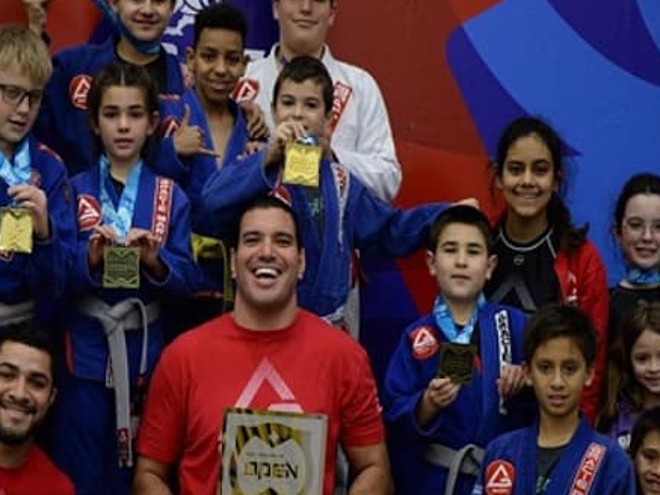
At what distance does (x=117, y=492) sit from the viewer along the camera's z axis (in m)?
5.68

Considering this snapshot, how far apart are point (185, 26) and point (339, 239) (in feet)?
4.64

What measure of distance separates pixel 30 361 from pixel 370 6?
248 centimetres

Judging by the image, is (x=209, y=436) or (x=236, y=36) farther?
(x=236, y=36)

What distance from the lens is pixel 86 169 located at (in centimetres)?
621

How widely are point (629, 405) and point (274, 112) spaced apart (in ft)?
5.12

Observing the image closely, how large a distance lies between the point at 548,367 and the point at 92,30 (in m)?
2.41

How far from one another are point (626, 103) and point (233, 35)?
187 centimetres

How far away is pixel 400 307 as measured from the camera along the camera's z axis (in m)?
6.90

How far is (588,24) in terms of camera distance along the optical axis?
718 cm

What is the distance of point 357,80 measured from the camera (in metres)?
6.62

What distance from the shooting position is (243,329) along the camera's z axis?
5336 millimetres

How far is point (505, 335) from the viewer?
573cm

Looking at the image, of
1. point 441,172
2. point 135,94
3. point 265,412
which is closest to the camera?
point 265,412

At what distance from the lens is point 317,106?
5833 millimetres

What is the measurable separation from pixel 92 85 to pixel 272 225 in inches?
36.8

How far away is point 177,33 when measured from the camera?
6.77 m

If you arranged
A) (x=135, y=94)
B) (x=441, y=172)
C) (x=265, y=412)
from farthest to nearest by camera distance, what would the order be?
(x=441, y=172) → (x=135, y=94) → (x=265, y=412)

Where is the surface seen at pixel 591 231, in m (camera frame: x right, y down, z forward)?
(1.07, -0.06, 7.10)

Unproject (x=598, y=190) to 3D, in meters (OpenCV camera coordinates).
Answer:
(1.10, -0.23, 7.11)

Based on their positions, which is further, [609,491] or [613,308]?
[613,308]

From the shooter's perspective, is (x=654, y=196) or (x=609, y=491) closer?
(x=609, y=491)

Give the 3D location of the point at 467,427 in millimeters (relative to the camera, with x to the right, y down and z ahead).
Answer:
(449, 590, 5640)
